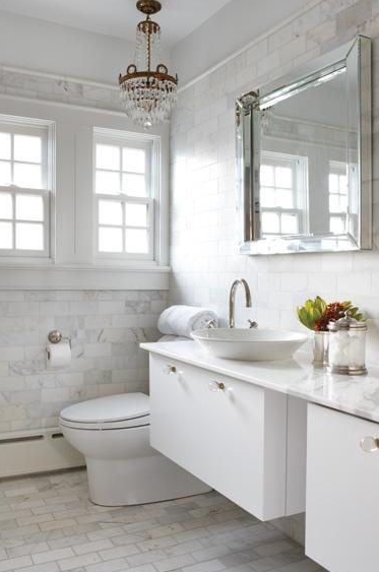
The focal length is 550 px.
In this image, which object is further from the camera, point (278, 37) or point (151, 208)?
point (151, 208)

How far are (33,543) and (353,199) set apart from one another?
1986mm

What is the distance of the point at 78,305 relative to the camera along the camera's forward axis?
3.30 metres

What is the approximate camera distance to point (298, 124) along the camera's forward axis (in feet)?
7.90

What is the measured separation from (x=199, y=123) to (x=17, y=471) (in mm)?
2295

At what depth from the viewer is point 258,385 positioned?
1767mm

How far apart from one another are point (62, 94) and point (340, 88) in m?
1.79

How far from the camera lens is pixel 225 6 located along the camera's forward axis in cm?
301

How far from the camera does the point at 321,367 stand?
1.98 m

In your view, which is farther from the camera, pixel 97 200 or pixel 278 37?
pixel 97 200

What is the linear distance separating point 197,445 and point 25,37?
8.18 ft

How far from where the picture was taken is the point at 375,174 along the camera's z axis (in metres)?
2.03

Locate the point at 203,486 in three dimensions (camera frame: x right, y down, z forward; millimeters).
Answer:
(77, 1084, 2931)

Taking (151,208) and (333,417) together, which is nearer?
(333,417)

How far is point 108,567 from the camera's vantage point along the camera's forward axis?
2182mm

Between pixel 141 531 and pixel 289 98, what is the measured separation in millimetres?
2080

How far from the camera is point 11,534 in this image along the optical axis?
2.44 m

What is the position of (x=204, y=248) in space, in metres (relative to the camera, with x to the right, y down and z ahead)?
(0.09, -0.22, 3.17)

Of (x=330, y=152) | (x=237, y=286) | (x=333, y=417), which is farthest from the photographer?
(x=237, y=286)

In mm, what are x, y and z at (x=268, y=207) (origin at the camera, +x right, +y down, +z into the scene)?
(376, -371, 2610)

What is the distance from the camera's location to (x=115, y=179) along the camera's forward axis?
349 centimetres

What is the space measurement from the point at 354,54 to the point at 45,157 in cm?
193

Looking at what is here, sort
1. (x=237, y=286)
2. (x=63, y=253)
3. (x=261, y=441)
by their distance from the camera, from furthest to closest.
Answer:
(x=63, y=253) → (x=237, y=286) → (x=261, y=441)
